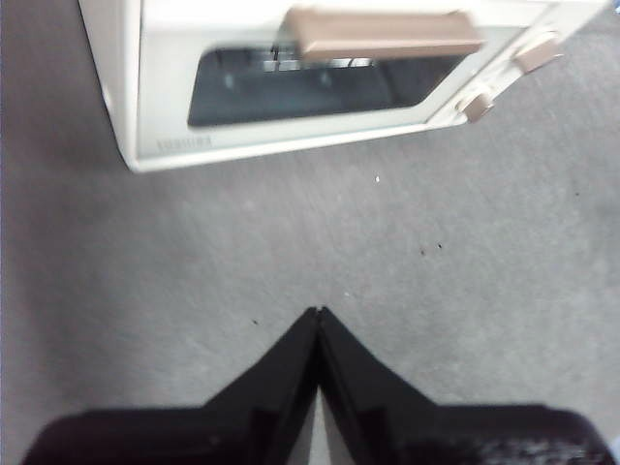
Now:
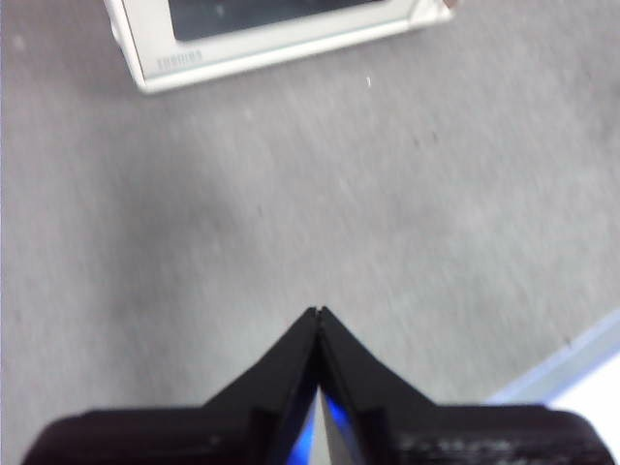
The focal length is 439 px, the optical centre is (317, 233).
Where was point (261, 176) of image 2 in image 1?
[257, 279]
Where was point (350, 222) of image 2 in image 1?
hidden
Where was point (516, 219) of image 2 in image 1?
[517, 345]
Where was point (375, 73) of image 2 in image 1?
[384, 172]
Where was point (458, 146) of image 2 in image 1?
[462, 259]
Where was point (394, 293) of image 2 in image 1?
hidden
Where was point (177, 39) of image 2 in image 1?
[190, 124]
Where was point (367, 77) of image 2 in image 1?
[376, 177]
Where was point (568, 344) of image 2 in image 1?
out of view
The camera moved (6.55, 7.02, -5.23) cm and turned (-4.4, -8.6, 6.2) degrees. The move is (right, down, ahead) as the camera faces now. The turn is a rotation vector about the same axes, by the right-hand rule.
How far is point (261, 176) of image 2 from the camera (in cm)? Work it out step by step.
Match in image 1: (257, 279)
Lens distortion: small
With the camera's turn undone = (257, 279) rotated by (4.4, 8.6, -6.2) degrees = (327, 247)
Parallax in y = 247 - 176 = 71 px
Pixels from centre = 247 - 233 = 14 px
Depth = (focal length * move down - pixels from centre * move ahead) / parallax = (439 * 7.02 - 14 * (-5.23)) / 71 = (3081.78 - (-73.22)) / 71 = 3155 / 71 = 44.4 cm
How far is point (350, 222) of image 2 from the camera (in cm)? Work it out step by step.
Match in image 1: hidden, so can't triangulate
Depth by eye: about 44.2 cm
